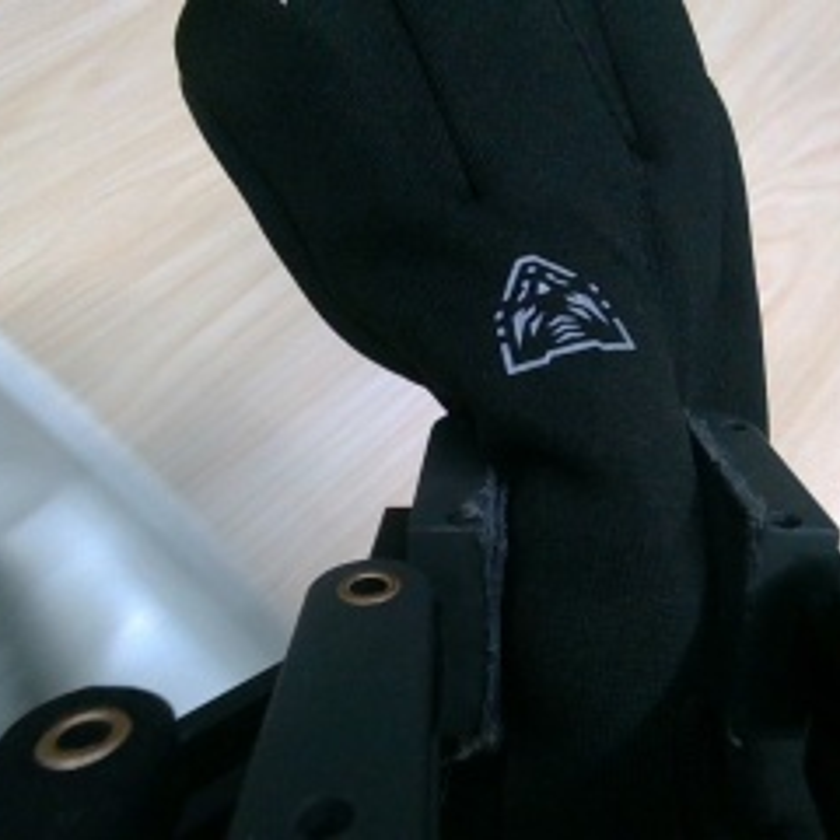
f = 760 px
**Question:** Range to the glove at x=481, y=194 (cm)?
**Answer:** 9.1 centimetres

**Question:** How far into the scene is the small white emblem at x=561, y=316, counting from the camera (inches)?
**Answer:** 3.4 inches

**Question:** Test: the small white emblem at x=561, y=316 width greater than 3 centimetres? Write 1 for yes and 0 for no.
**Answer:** 0

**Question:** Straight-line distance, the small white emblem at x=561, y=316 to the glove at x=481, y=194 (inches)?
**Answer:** 0.7 inches

